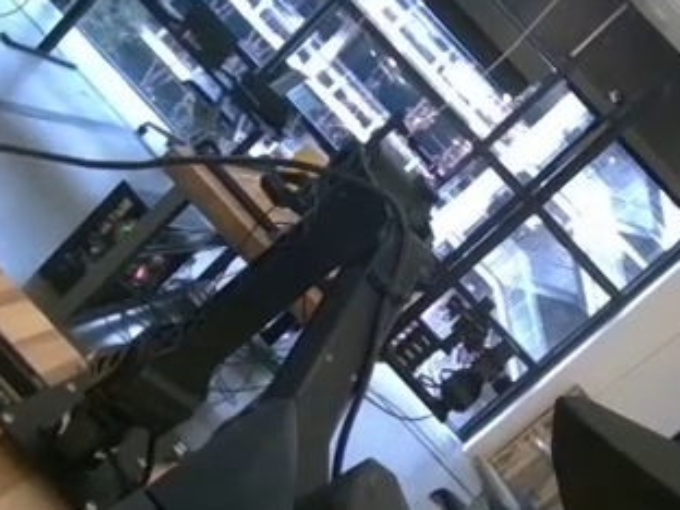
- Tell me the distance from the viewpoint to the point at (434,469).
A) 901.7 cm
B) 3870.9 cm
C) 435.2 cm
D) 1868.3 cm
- C) 435.2 cm
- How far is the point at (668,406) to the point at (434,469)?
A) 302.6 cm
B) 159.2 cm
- B) 159.2 cm
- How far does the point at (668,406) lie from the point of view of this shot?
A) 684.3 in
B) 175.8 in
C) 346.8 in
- B) 175.8 in
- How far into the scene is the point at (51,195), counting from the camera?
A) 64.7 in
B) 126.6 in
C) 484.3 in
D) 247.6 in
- B) 126.6 in
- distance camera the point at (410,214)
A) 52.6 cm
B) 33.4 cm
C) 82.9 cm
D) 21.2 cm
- A) 52.6 cm
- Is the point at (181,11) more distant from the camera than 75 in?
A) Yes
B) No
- A) Yes
